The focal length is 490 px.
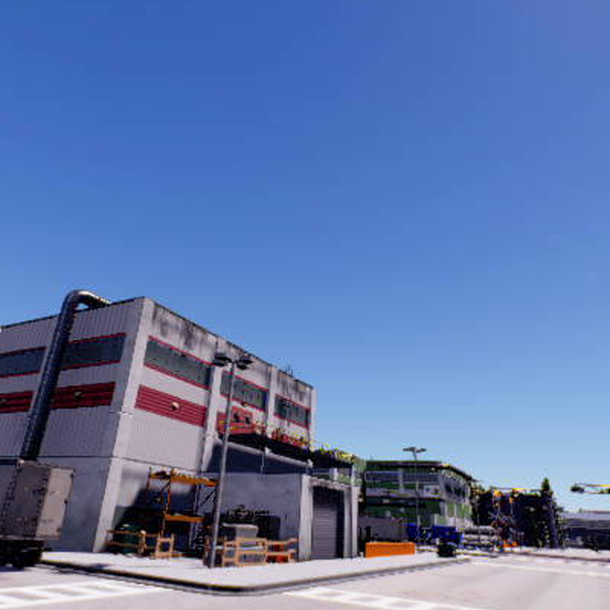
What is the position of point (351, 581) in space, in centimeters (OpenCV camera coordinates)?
(214, 1320, 2333)

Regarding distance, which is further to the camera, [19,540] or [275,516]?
[275,516]

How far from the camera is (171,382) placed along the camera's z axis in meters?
33.0

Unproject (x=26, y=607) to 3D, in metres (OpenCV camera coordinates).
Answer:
(-7.18, 7.84, 12.46)

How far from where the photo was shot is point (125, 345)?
30706mm

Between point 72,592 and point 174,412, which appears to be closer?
point 72,592

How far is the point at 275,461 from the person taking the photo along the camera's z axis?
141 feet

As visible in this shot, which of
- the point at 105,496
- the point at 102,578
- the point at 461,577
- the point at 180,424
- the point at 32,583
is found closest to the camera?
the point at 32,583

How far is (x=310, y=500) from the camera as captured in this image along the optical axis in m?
31.3

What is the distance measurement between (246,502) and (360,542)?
937 inches

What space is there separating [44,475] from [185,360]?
15.5 m

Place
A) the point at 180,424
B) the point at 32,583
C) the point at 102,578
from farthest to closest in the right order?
1. the point at 180,424
2. the point at 102,578
3. the point at 32,583

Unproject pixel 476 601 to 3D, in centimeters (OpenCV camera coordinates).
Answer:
(668, 1173, 1951)

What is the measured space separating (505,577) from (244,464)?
64.4ft

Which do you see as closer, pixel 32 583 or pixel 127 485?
pixel 32 583

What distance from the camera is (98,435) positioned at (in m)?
29.1

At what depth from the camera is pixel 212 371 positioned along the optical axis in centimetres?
3699

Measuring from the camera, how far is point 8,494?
18732 mm

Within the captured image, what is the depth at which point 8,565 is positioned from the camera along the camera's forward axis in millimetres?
20706

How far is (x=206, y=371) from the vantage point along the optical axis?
3670cm

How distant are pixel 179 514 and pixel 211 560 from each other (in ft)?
27.9

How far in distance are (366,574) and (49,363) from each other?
22827 millimetres

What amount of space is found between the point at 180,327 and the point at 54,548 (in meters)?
15.1
